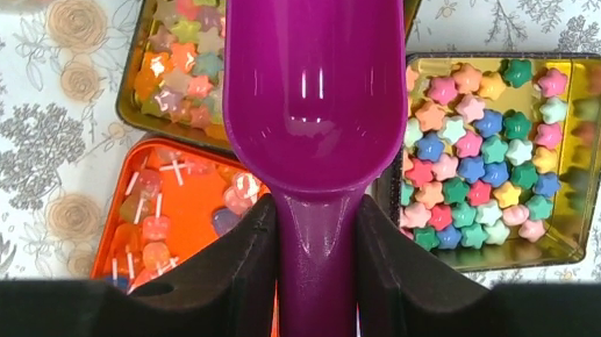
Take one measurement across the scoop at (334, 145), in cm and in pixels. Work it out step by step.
Real size ≈ 5.0 cm
Opposite edges: (233, 145), (400, 145)
Size in pixels = 400 − 233 = 167 px
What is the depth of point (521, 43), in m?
0.38
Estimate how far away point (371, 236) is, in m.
0.11
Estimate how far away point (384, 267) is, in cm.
8.7
